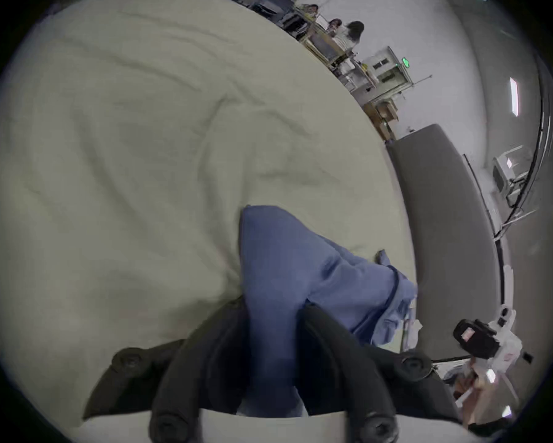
(1) What is the depth value of the spot at (190, 228)? (Unit: millimetres) Leave out the unit.
Solution: 114
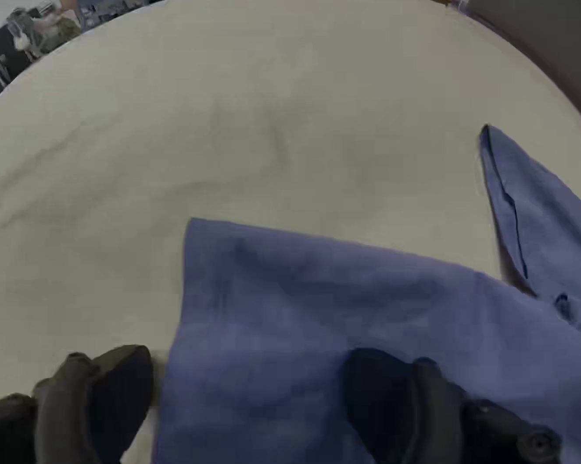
(2) What is the depth value of the spot at (37, 291)? (Unit: millimetres) Leave out the unit.
Solution: 90
